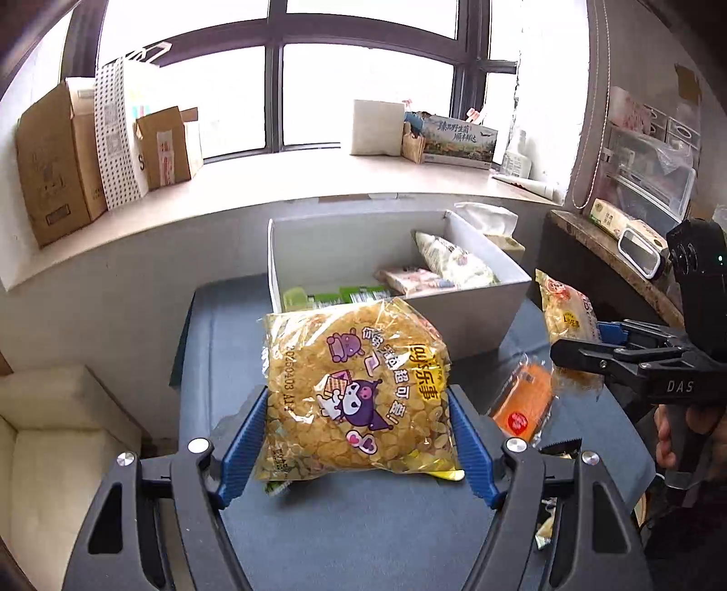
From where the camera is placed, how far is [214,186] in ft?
1.595

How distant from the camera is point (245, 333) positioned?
361mm

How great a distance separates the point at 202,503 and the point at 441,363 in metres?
0.100

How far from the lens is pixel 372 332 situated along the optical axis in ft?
0.389

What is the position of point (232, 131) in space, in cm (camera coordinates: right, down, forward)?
(-41.8, -61.1, 70.9)

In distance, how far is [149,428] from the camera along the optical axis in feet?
2.085

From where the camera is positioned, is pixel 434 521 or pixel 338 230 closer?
pixel 434 521

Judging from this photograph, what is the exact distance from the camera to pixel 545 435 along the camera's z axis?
255 millimetres

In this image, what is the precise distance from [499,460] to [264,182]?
56.8 centimetres

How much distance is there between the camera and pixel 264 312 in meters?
0.395

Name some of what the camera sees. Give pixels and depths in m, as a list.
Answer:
- yellow corn-snack bag [357, 395]: 0.107 m
- counter [363, 522]: 0.197 m
- white box [468, 318]: 0.287 m

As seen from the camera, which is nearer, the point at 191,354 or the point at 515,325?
the point at 191,354

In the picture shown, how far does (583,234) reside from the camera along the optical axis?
495mm

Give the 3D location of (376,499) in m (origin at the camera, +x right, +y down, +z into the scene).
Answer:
(0.016, 0.167, 0.213)

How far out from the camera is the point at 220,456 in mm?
66

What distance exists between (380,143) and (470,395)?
2.398ft

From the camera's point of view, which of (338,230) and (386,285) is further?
(386,285)

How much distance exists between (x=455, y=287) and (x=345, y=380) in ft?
0.917
